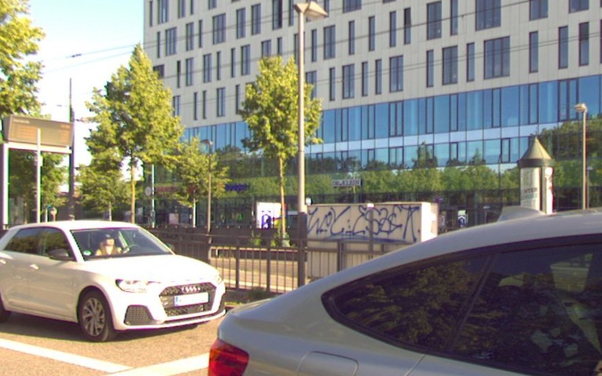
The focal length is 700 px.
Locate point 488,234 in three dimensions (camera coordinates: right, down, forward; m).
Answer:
(0.59, 0.14, 2.15)

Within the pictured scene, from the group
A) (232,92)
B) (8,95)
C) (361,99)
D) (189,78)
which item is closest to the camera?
(8,95)

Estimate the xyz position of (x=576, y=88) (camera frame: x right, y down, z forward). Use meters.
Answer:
(17.76, -6.23, 44.36)

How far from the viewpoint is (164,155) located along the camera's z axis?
34.3 meters

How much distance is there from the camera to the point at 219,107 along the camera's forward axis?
72.0 meters

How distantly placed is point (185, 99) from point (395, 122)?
25.9 meters

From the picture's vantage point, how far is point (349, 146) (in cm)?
5664

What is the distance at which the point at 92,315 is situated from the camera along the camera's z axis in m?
8.36

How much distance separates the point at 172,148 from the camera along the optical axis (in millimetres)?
35002

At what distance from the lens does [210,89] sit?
6845 centimetres

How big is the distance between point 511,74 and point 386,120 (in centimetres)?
1051

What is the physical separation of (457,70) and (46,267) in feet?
146

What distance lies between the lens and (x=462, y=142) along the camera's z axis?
49.6 meters

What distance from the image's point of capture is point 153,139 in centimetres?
3345

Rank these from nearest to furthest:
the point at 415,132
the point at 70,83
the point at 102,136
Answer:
the point at 102,136 → the point at 70,83 → the point at 415,132

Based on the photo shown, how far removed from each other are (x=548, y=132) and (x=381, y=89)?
46.0 ft

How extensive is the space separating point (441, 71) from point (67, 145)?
37.8 meters

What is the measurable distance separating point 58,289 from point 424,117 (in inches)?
1777

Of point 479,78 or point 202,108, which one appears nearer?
point 479,78

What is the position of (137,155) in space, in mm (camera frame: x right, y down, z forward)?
(-7784, -1538, 34110)

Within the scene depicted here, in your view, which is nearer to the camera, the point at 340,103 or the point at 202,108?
the point at 340,103

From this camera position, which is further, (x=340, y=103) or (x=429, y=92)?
(x=340, y=103)

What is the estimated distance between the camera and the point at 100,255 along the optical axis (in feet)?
32.9
